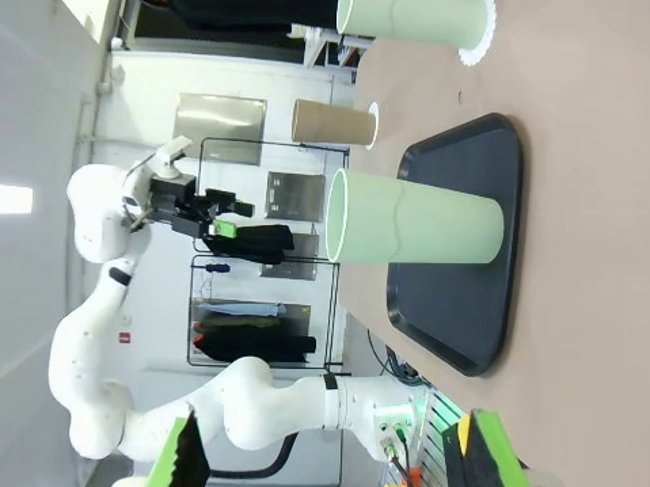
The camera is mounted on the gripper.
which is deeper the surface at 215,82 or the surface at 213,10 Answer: The surface at 215,82.
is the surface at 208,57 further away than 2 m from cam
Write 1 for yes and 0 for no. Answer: 1
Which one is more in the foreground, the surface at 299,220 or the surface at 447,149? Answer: The surface at 447,149.
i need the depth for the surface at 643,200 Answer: ~0.27 m.
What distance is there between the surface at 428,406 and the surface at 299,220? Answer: ~3.51 m.
